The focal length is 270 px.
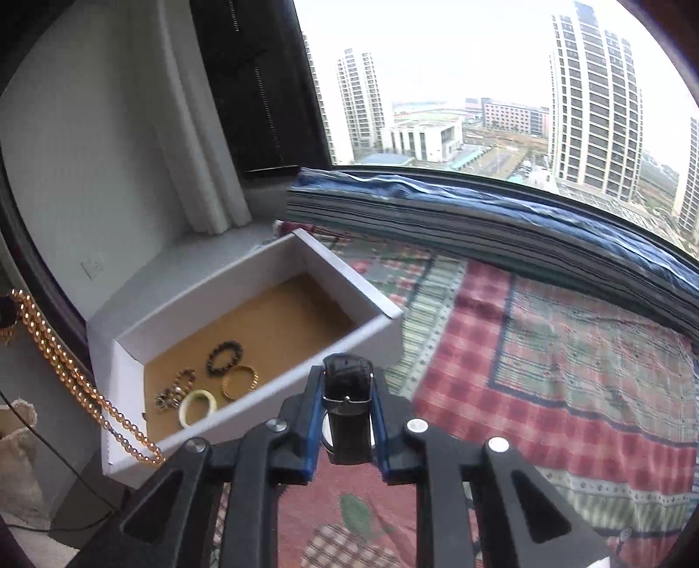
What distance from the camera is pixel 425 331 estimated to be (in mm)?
419

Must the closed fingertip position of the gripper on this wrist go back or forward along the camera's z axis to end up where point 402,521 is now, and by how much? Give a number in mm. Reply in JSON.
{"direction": "forward", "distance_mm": 93}

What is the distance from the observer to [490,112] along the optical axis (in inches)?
17.18

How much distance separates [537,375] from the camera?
0.32m

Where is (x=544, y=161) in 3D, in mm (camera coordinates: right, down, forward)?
(459, -326, 427)

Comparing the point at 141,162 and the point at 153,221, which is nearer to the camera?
the point at 141,162

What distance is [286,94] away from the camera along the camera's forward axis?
0.63 metres

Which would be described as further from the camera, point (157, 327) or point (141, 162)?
point (141, 162)

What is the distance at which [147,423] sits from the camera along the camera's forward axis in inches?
13.86

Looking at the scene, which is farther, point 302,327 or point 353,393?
point 302,327

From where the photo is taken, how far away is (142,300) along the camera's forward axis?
67.4 centimetres

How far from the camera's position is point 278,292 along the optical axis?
54.8 cm

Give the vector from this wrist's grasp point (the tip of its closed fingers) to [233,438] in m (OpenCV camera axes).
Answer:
(-0.141, 0.133, 0.154)

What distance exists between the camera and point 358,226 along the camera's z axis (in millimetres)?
646

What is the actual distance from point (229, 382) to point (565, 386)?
0.53 m

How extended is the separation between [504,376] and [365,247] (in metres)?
0.41

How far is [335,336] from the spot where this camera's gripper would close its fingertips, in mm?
311

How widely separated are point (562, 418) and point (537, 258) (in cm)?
31.3

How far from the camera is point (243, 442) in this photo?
0.07 meters

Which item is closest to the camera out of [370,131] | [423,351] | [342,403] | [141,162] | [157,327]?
[342,403]

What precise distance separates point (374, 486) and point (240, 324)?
1.241ft

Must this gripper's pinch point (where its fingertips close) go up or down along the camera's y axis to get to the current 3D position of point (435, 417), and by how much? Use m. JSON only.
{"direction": "down", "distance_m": 0.113}

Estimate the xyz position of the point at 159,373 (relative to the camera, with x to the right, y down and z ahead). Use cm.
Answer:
(-37.7, 14.5, 43.6)

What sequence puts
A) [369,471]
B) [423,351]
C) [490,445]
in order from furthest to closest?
[423,351], [369,471], [490,445]

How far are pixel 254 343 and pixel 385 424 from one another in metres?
0.42

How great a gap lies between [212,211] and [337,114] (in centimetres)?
54.0

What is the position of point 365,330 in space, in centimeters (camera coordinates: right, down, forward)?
(2.3, 3.4, 31.5)
